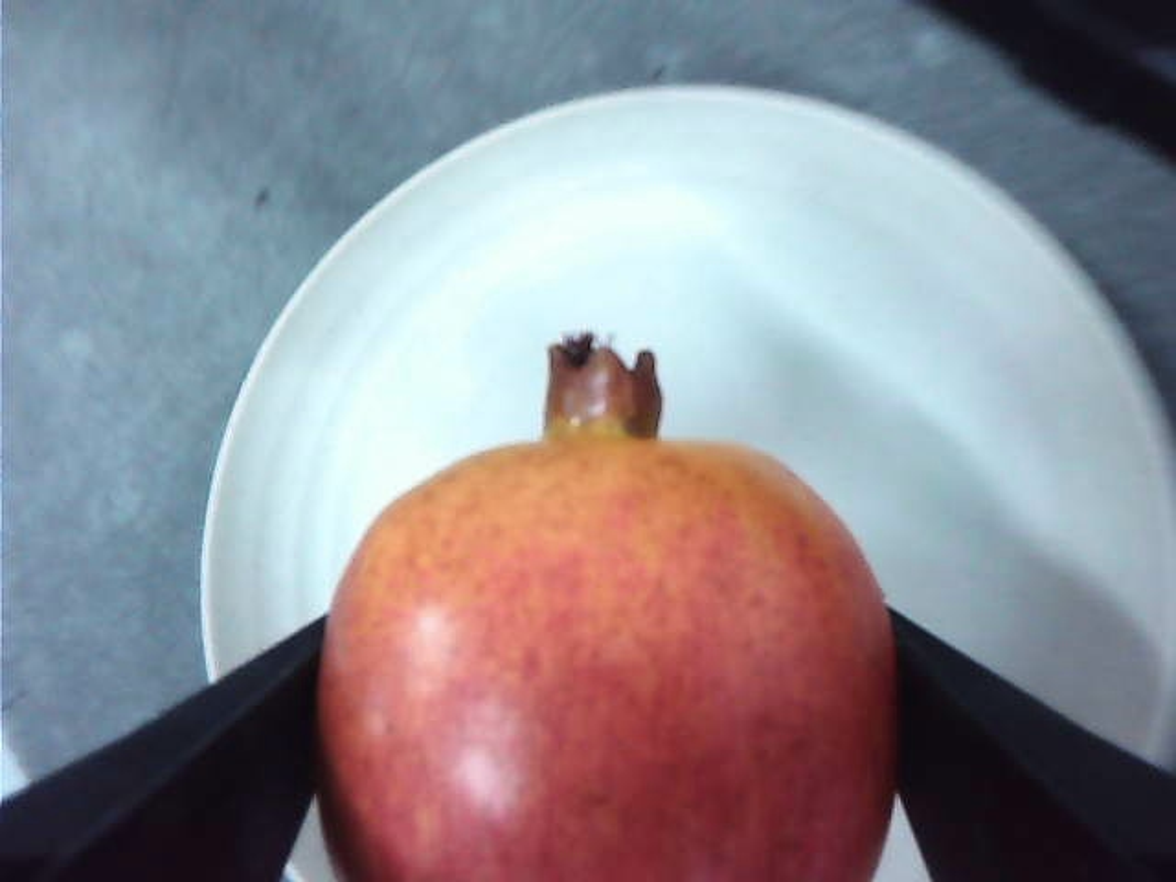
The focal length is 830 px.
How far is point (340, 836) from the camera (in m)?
0.085
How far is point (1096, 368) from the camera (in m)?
0.156
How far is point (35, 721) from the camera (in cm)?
22.5
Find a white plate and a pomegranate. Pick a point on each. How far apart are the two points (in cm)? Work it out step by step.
White plate: at (855, 313), depth ≈ 19.1 cm
Pomegranate: at (610, 651), depth ≈ 8.0 cm
Offset across the image ≈ 7.5 cm
Depth offset = 19.1 - 8.0 = 11.1 cm
Straight-line distance = sqrt(offset across the image^2 + depth offset^2) = sqrt(7.5^2 + 11.1^2) = 13.4 cm
